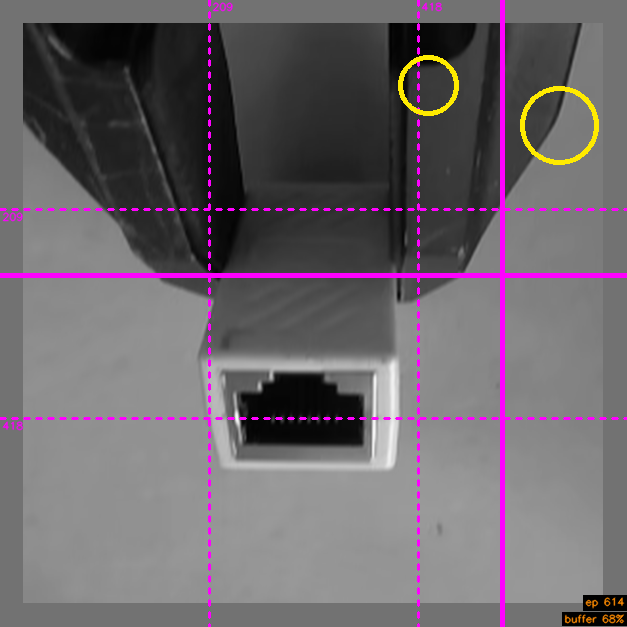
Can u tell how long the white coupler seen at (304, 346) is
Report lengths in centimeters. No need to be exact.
4 cm
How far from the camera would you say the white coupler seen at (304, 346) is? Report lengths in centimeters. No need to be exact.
8 cm
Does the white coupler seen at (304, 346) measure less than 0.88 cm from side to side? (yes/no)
no
